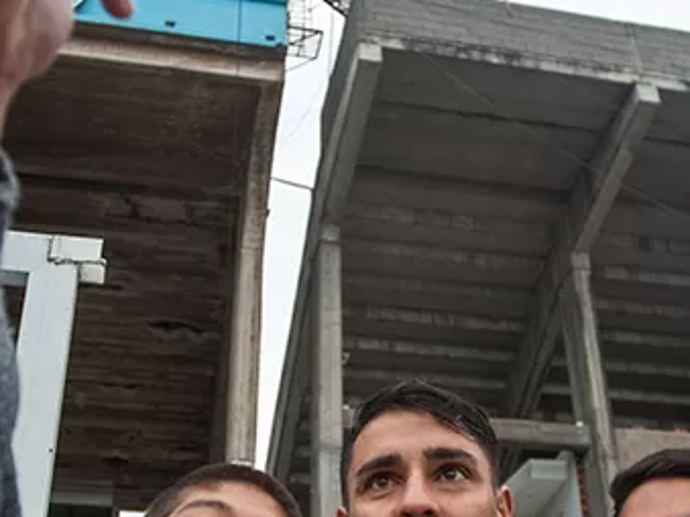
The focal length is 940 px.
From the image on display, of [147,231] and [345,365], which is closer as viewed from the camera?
[147,231]

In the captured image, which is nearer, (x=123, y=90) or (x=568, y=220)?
(x=123, y=90)

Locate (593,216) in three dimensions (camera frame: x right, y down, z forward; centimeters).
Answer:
(368, -57, 1426)

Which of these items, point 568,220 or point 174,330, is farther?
point 568,220

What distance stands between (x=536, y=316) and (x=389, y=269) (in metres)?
2.68

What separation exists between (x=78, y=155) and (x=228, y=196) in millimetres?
1635

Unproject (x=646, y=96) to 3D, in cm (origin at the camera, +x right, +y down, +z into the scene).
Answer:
(409, -215, 1329)

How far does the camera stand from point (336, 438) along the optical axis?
12.4 metres

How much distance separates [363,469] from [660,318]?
50.7 ft

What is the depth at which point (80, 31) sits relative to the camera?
8.72 m

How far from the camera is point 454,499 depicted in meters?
2.01

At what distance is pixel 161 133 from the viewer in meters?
9.76

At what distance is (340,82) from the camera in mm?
13510

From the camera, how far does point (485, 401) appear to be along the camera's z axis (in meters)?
17.1

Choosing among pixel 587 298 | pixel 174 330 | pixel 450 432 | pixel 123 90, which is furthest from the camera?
pixel 587 298

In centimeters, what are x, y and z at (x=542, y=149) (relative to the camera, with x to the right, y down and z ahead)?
(290, -156, 1427)

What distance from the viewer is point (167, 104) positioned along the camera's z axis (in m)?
9.41

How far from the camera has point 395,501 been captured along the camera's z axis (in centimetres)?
201

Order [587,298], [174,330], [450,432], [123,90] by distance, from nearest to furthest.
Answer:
[450,432] → [123,90] → [174,330] → [587,298]

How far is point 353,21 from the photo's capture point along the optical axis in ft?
42.9

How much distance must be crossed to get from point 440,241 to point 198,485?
1362 cm

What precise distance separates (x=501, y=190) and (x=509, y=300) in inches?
85.9

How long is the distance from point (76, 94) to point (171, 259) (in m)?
2.45
